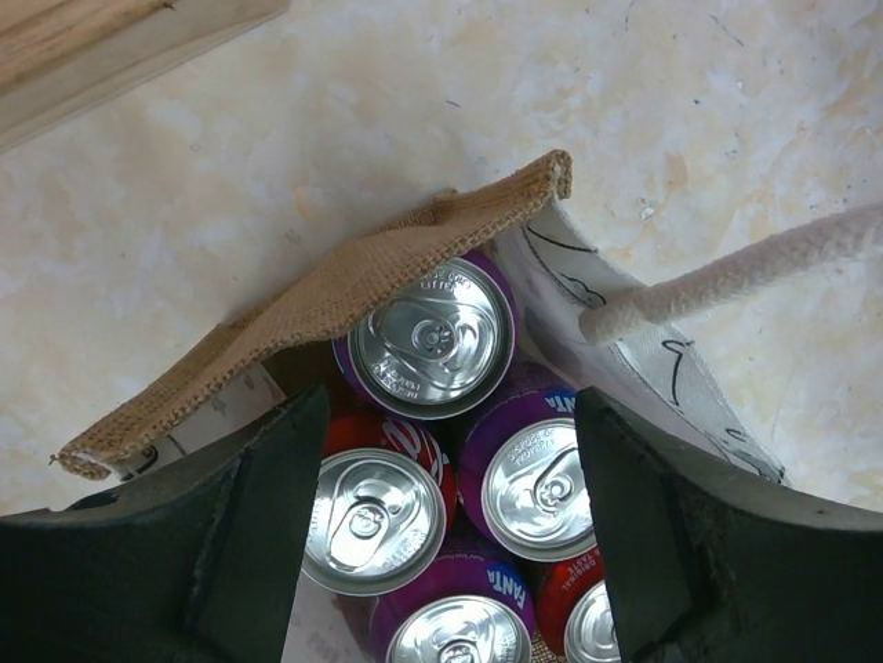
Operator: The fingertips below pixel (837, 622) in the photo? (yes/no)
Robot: No.
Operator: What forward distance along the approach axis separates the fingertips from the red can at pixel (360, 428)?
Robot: The along-axis distance from the fingertips to the red can at pixel (360, 428) works out to 12mm.
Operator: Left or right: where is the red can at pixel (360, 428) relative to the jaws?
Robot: In the photo, the red can at pixel (360, 428) is found to the left of the gripper.
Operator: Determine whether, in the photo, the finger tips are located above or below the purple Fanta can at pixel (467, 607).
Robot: In the photo, the finger tips are above the purple Fanta can at pixel (467, 607).
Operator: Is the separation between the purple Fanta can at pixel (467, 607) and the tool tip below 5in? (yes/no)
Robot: yes
